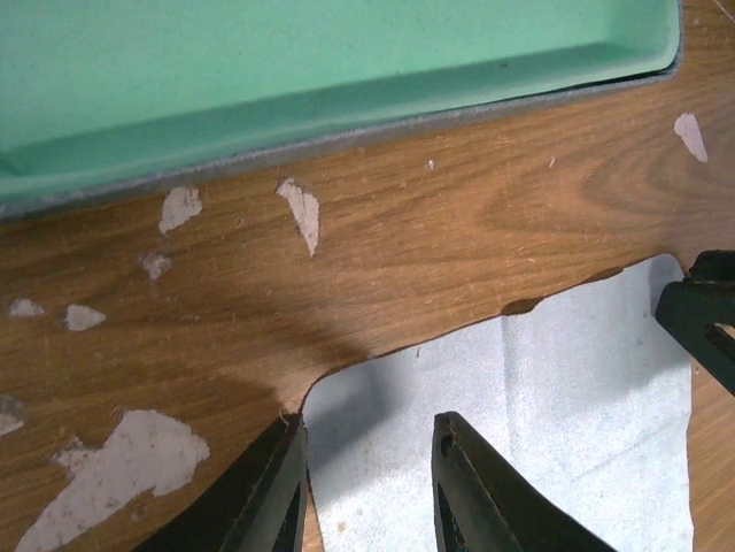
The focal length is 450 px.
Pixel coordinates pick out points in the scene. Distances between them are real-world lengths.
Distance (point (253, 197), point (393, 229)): 32 mm
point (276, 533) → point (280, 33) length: 90 mm
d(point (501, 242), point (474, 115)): 37 mm
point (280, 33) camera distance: 85 mm
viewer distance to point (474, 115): 90 mm
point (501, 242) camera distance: 117 mm
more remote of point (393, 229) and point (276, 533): point (393, 229)
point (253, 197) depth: 88 mm
